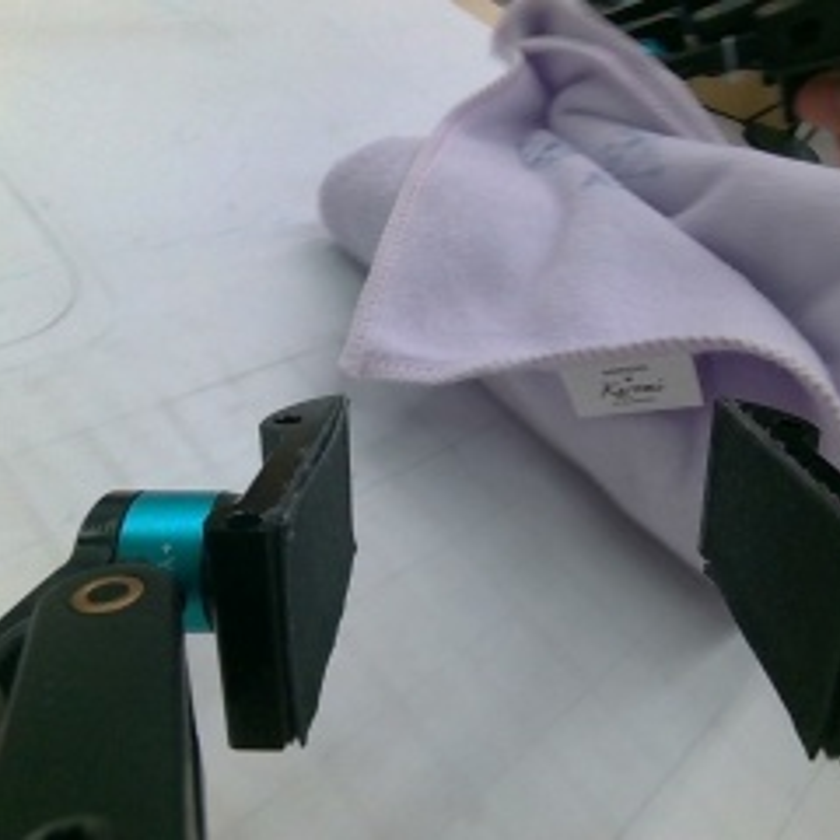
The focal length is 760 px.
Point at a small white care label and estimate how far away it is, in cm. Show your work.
Pixel: (610, 393)
Edge pixels: (573, 392), (695, 380)
Size in pixels = sqrt((695 - 573)**2 + (392 - 380)**2) = 123 px
Real size ~ 3.1 cm
Depth = focal length * real size / size in pixels = 760 * 3.1 / 123 = 19.2 cm
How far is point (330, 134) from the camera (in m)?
0.317
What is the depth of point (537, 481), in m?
0.215
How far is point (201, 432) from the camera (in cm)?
19.0
